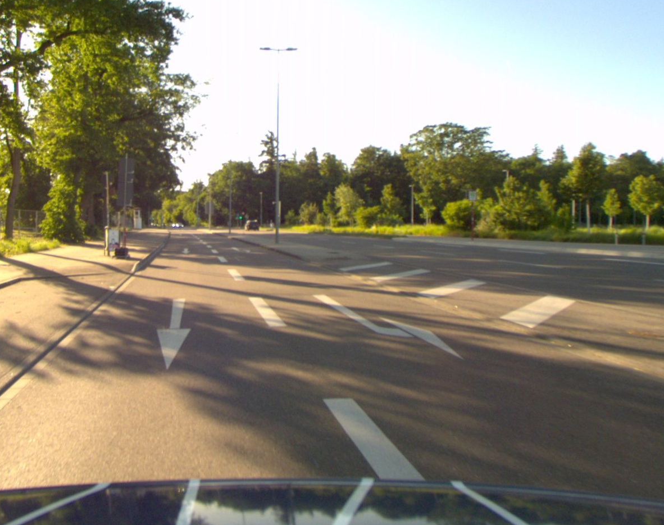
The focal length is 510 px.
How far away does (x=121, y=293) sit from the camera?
11221 mm

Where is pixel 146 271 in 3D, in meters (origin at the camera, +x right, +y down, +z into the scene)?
(-6.11, 0.36, 15.92)

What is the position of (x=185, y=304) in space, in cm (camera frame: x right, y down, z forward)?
(-300, 87, 1000)

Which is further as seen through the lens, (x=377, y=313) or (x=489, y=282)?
(x=489, y=282)

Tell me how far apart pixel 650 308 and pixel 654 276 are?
19.8ft

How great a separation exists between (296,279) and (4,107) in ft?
41.8

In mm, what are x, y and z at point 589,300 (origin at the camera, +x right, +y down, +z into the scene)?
(4671, 668, 11677)

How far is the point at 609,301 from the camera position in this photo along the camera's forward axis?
37.9 feet

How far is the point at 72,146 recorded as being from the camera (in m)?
28.5

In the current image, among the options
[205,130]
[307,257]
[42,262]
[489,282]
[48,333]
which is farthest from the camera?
[205,130]

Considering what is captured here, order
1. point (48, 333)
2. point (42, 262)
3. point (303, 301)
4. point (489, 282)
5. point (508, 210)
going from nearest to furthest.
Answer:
1. point (48, 333)
2. point (303, 301)
3. point (489, 282)
4. point (42, 262)
5. point (508, 210)

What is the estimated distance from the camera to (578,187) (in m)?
37.0

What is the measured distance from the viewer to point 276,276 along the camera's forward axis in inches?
596

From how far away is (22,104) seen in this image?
17.3 meters

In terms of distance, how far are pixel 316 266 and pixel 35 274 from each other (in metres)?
9.29

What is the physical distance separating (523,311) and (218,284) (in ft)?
22.5

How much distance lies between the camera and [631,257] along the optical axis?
22.5m

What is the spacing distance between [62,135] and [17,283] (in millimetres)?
21225

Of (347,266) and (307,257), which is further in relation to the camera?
(307,257)

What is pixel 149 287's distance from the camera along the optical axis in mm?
12310

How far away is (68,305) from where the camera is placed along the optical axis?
9.14 meters

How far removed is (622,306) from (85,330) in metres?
9.52

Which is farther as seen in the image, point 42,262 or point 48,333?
point 42,262
